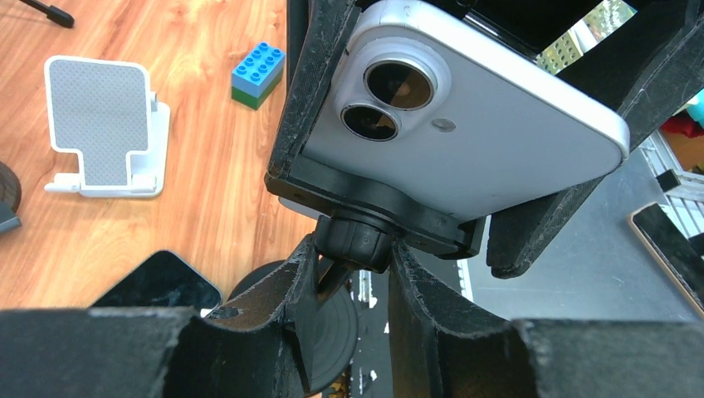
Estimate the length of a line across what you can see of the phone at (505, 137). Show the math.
Actual size ≈ 7.0 cm
Endpoints: (337, 67), (598, 176)
Size in the image = sqrt((598 - 337)^2 + (176 - 67)^2) = 283 px
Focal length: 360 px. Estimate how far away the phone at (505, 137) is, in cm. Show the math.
Distance = focal length * actual size / size in the image = 360 * 7.0 / 283 = 8.9 cm
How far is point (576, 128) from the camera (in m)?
0.08
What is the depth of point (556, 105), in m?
0.07
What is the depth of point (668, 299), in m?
0.45
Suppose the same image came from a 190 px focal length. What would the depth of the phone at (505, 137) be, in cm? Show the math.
Distance = focal length * actual size / size in the image = 190 * 7.0 / 283 = 4.7 cm
